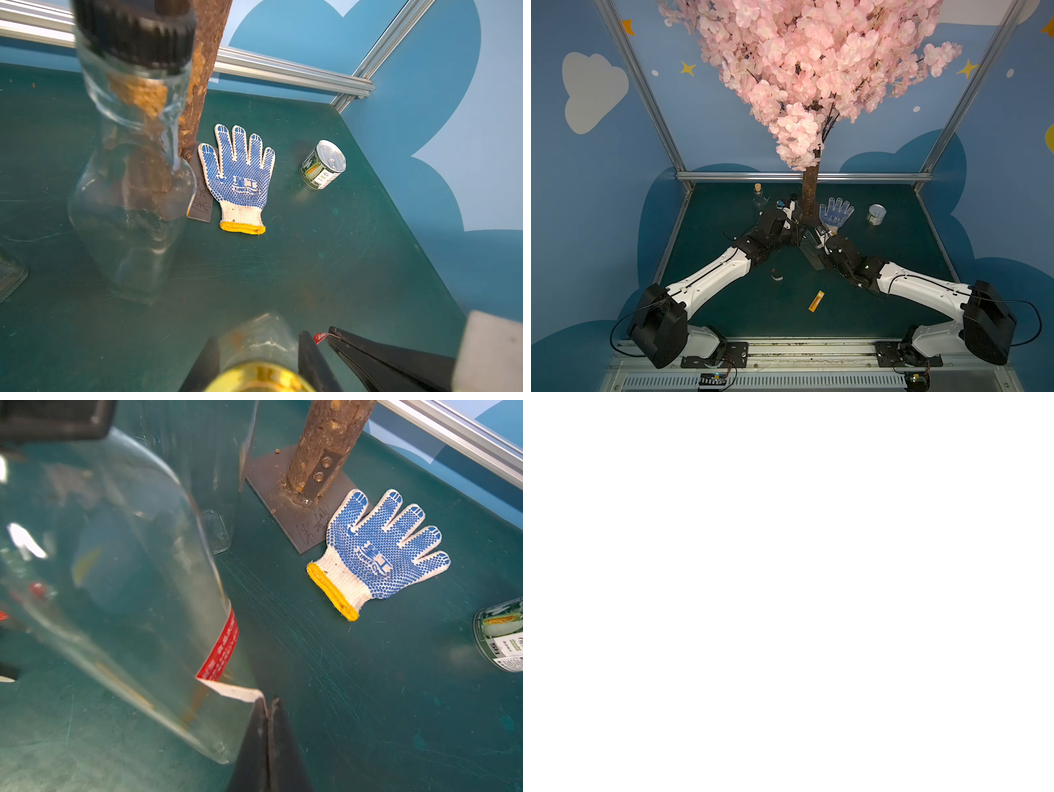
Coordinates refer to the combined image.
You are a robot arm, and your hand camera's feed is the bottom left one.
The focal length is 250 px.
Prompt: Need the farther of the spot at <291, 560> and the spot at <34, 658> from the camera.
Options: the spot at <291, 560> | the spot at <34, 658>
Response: the spot at <291, 560>

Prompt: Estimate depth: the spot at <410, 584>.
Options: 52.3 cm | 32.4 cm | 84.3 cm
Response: 32.4 cm

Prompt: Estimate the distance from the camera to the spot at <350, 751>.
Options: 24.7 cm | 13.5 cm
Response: 24.7 cm

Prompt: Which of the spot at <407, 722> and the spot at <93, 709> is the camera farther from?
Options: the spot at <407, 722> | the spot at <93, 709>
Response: the spot at <407, 722>

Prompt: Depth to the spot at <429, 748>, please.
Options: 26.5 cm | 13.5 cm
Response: 26.5 cm

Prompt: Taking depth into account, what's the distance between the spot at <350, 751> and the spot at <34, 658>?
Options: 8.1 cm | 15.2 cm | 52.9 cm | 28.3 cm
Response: 28.3 cm

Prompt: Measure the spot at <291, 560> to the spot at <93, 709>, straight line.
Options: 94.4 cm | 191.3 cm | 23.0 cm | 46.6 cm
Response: 23.0 cm

